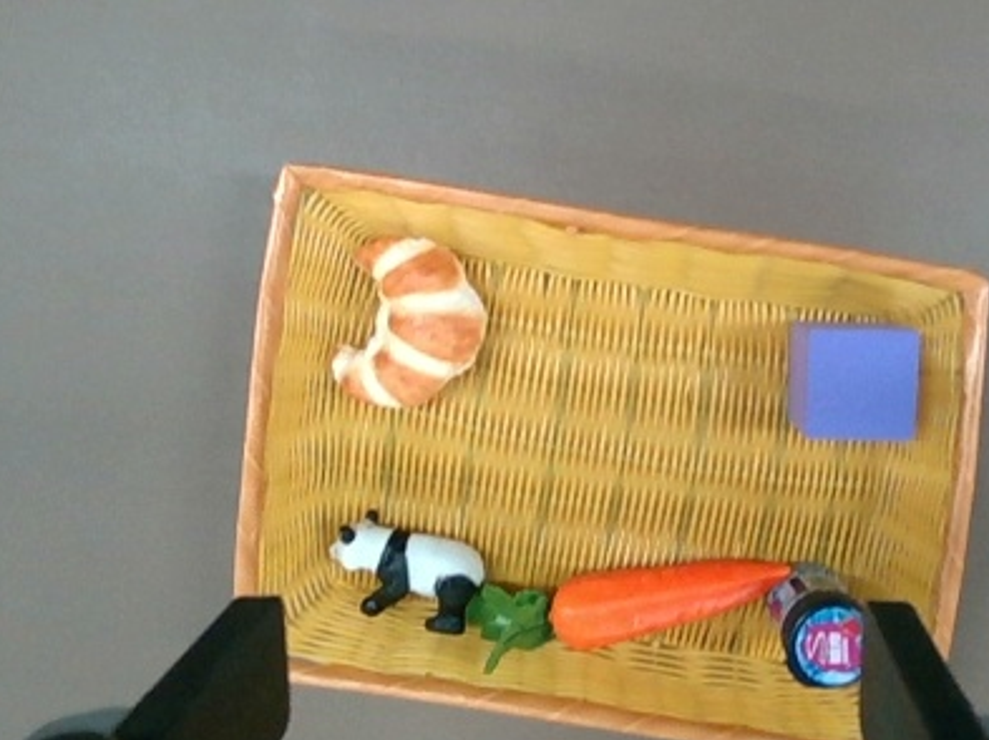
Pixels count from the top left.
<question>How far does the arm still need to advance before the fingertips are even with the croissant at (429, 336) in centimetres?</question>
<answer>That'd be 38 cm.</answer>
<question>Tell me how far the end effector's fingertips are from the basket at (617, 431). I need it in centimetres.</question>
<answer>Something like 43 cm.</answer>
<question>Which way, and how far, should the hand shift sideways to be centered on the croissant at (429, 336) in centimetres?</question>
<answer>10 cm left, roughly.</answer>
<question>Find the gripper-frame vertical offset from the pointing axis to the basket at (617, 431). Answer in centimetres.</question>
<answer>Shift 6 cm down.</answer>
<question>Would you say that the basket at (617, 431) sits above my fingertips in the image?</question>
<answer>Yes.</answer>
